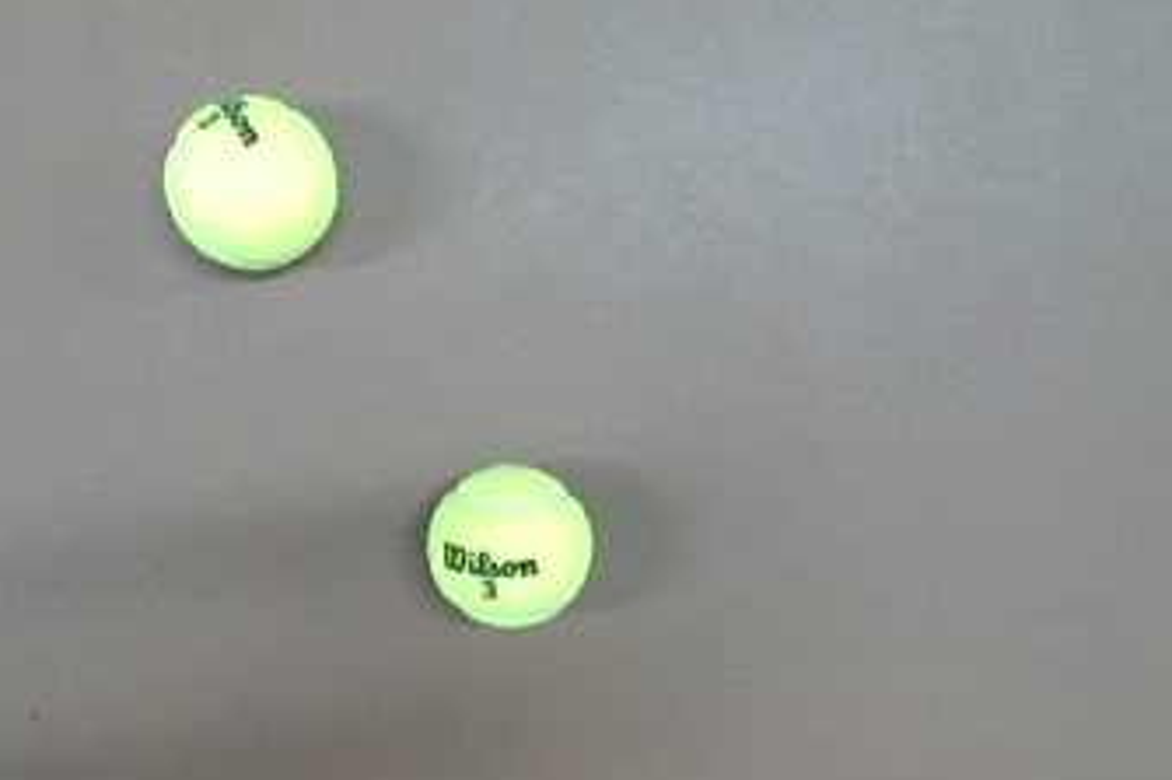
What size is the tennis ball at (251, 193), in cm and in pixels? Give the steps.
True span ~ 6.6 cm
Edge pixels: (251, 96), (251, 271)
Span in the image = 271 - 96 = 175 px
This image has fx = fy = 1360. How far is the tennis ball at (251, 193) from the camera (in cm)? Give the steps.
Distance from the camera = focal length * true span / span in the image = 1360 * 6.6 / 175 = 51.3 cm
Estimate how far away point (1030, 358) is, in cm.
58.8
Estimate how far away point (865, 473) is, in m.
0.600
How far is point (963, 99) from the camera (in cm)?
56.7
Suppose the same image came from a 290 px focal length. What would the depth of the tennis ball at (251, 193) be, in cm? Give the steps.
Distance from the camera = focal length * true span / span in the image = 290 * 6.6 / 175 = 10.9 cm
